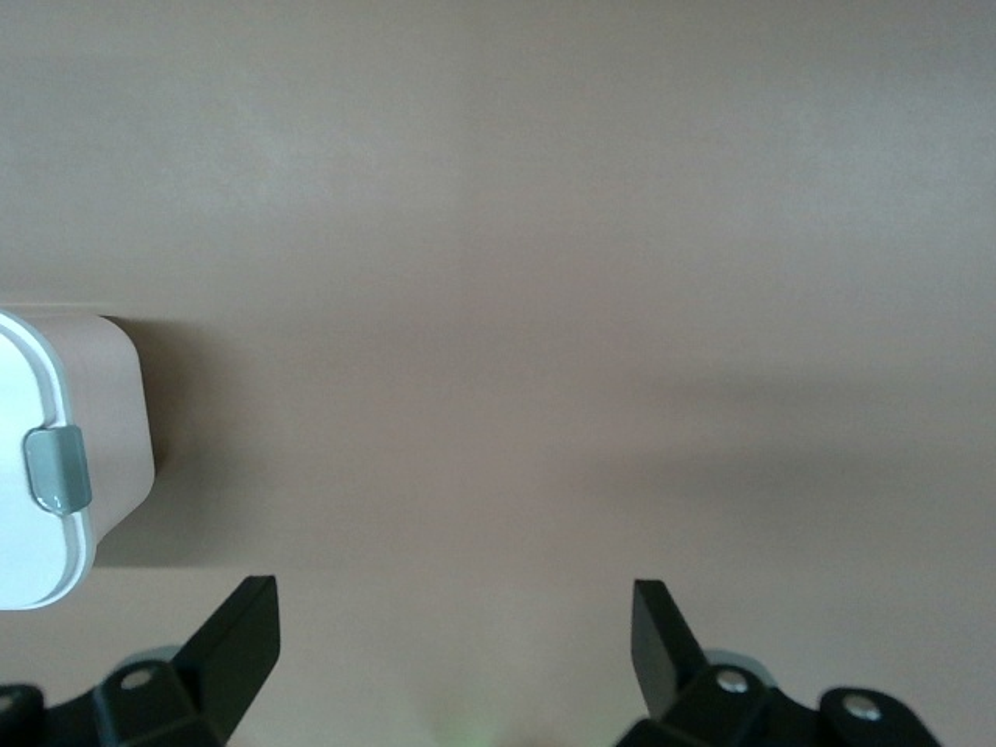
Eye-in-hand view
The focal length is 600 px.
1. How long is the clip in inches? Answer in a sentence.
The maximum extent of the clip is roughly 2.4in.
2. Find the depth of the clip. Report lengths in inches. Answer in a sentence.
From the viewpoint of this photo, the clip is 16.1in away.
